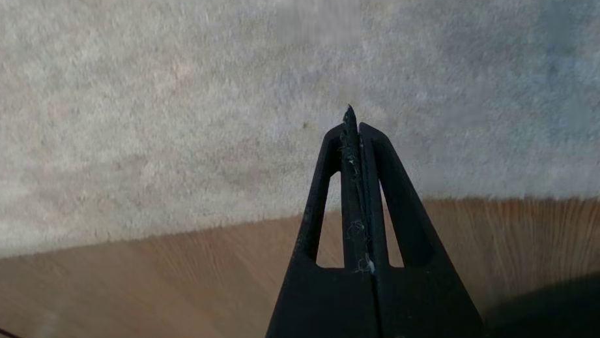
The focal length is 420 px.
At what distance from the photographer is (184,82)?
0.33 metres

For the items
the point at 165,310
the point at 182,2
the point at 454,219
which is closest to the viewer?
the point at 182,2

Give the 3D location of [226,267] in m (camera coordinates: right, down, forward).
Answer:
(-0.090, 0.121, 0.524)

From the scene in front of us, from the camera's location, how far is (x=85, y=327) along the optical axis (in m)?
0.73

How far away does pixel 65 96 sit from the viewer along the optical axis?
357 mm

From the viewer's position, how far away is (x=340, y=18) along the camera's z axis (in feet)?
0.91

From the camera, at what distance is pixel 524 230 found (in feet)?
1.35

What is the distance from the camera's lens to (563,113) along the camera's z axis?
30.0 centimetres

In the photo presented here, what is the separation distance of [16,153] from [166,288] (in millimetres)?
261

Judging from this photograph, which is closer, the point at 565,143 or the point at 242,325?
the point at 565,143

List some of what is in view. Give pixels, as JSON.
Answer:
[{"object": "thin cable", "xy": [0, 331]}]

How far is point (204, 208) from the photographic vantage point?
0.44m

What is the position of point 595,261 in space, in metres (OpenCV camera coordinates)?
(0.313, 0.099, 0.433)

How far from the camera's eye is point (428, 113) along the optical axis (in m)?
0.32

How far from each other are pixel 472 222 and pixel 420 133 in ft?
0.45

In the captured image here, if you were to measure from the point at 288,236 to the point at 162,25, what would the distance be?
253 mm

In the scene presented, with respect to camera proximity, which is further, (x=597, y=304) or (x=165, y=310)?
(x=165, y=310)

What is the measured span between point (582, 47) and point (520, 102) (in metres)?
0.05
